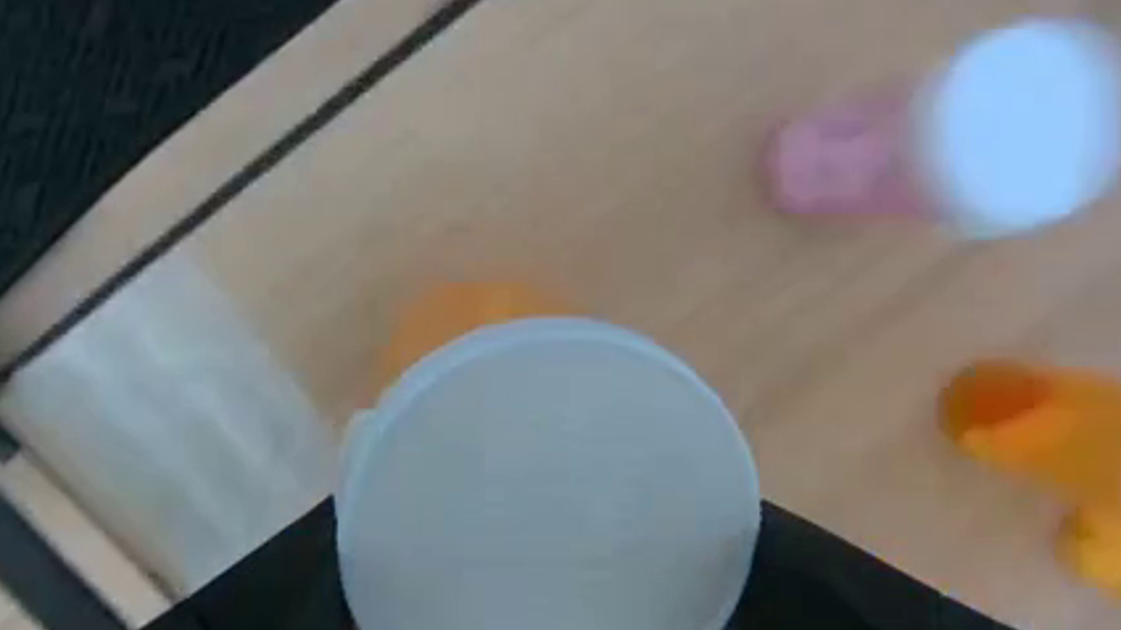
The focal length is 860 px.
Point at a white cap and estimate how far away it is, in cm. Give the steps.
Pixel: (1027, 127)
Edge pixels: (997, 29), (1059, 217)
Span in pixels = √((1059 - 997)² + (217 - 29)²) = 198 px
Real span ≈ 2.6 cm
Depth = focal length × real span / span in pixels = 860 × 2.6 / 198 = 11.3 cm
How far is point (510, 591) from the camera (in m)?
0.092
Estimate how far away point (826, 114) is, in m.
0.157
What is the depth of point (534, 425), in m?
0.089
